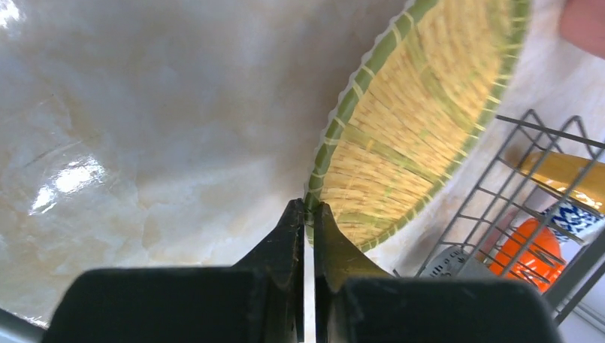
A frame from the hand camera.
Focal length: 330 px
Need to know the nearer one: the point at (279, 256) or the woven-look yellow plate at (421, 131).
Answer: point at (279, 256)
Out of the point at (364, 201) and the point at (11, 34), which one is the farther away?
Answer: point at (364, 201)
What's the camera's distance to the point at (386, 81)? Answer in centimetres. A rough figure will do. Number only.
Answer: 16
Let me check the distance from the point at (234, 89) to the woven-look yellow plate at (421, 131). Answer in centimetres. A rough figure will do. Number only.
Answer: 12
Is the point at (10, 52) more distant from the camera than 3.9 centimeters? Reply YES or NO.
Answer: YES
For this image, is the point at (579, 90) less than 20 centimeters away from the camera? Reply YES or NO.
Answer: NO
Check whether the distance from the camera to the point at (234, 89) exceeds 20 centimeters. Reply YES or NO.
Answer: NO
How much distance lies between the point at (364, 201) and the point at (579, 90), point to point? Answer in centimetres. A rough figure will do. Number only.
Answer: 34
